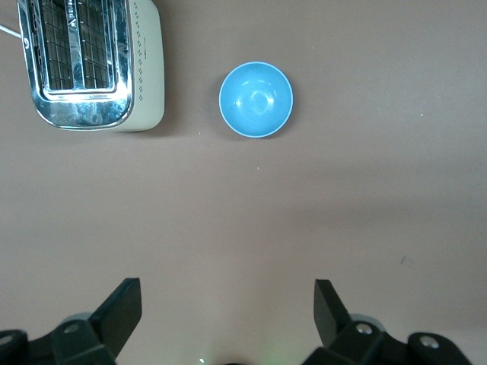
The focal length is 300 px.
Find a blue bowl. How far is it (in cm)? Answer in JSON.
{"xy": [256, 91], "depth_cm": 57.4}
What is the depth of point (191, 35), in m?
0.576
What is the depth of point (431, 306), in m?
0.658
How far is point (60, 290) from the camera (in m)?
0.674
